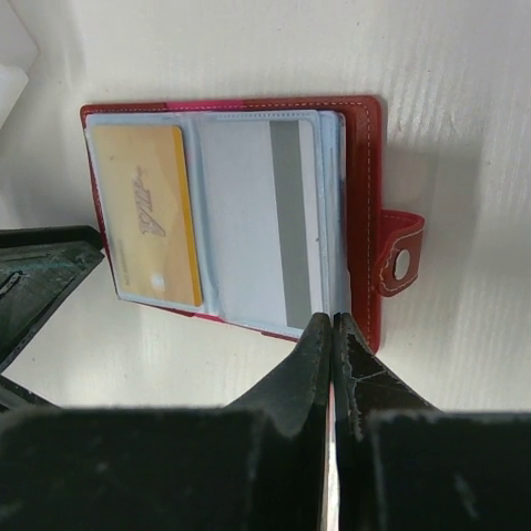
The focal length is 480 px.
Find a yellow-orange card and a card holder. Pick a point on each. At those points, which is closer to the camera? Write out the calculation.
Yellow-orange card: pixel (141, 176), depth ≈ 22.3 cm
Card holder: pixel (302, 244), depth ≈ 19.0 cm
Comparison: 19.0 < 22.3
Closer: card holder
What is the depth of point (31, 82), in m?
0.253
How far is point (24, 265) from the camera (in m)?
0.227
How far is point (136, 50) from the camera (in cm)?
21.4
